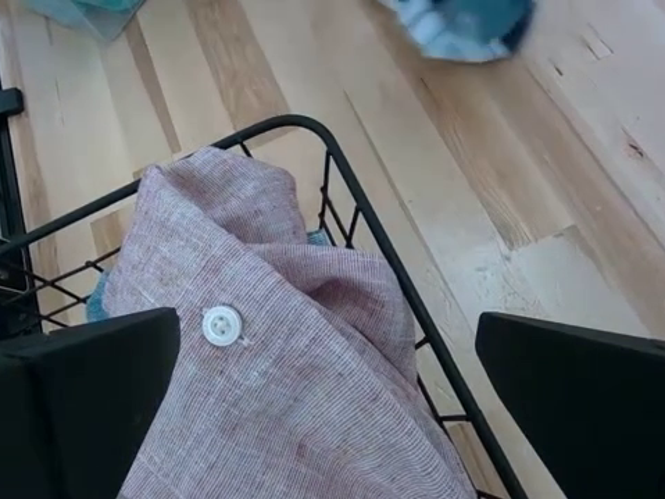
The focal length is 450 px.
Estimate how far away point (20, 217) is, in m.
0.369
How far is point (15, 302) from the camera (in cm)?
32.5
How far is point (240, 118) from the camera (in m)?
0.359
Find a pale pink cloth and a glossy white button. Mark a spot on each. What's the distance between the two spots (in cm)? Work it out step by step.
Pale pink cloth: at (292, 421), depth ≈ 14.9 cm
Glossy white button: at (221, 321), depth ≈ 14.6 cm
Gap across the image ≈ 4.1 cm
Depth gap = 14.9 - 14.6 = 0.3 cm
Total distance = √(gap across the image² + depth gap²) = √(4.1² + 0.3²) = 4.1 cm
